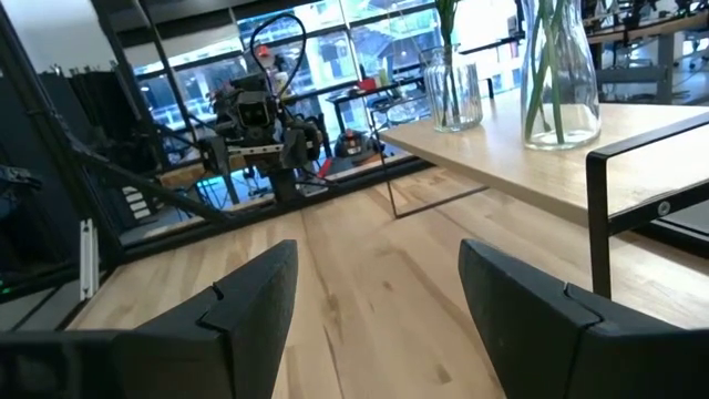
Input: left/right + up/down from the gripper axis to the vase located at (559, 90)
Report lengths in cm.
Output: Go 14.8 cm right and 3.6 cm up.
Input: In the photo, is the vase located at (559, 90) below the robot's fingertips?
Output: No.
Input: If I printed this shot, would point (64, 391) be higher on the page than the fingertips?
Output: No.
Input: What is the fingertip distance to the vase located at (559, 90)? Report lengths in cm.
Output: 24.4 cm in a straight line.
